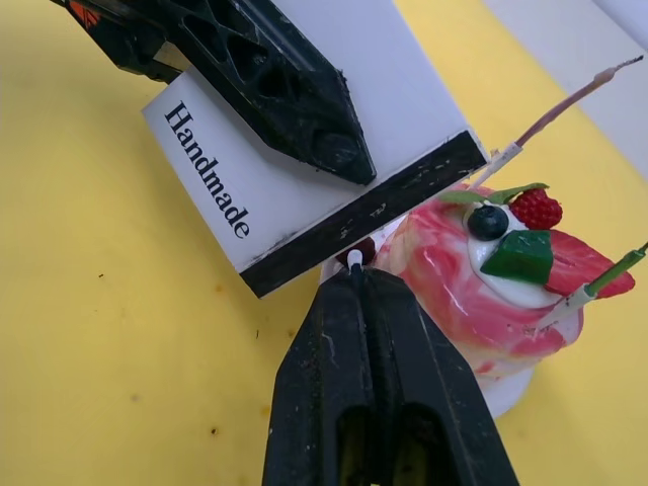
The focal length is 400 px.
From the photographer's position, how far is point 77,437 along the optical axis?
0.150 meters

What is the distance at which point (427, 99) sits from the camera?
0.104m

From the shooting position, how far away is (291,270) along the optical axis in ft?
0.408

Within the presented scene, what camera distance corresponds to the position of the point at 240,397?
0.171m

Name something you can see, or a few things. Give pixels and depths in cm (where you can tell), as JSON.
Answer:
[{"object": "matchbox", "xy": [273, 192], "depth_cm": 12.0}, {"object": "match", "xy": [354, 259]}]

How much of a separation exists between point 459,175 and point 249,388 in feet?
0.413

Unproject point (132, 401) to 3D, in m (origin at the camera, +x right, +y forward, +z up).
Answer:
(-0.076, 0.160, -0.064)

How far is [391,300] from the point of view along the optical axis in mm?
79

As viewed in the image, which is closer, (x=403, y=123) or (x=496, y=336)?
(x=403, y=123)

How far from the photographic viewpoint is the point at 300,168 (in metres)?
0.116

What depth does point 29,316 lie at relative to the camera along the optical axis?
16.6 centimetres

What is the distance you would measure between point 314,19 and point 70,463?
0.172 metres

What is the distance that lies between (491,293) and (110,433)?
154mm

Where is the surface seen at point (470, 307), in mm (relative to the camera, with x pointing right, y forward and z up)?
(54, 145, -24)

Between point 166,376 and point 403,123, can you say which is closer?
point 403,123

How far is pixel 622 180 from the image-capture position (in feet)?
1.128

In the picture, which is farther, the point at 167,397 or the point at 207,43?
the point at 167,397

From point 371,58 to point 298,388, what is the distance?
0.281 feet
